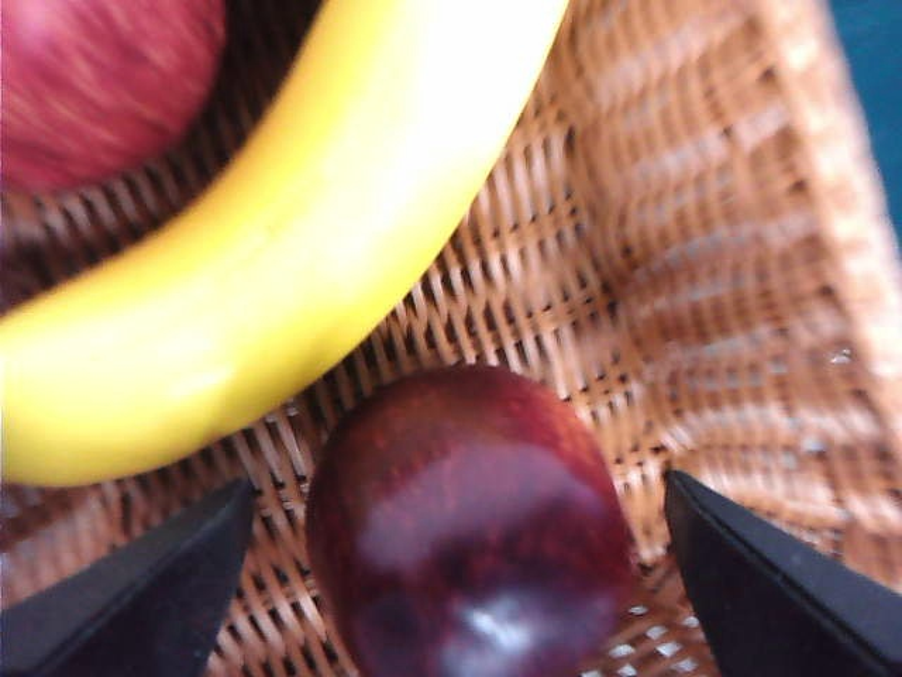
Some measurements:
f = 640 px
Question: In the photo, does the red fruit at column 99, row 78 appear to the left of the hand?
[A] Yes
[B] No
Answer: [A]

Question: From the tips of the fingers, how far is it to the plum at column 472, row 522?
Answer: 1.7 cm.

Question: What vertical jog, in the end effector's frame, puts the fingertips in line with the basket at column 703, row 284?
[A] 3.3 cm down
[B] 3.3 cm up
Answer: [B]

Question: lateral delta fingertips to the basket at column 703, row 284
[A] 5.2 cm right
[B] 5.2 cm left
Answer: [A]

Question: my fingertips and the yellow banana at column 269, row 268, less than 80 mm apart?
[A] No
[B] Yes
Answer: [B]

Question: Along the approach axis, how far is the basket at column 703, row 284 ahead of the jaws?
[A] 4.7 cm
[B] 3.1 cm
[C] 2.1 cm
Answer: [B]

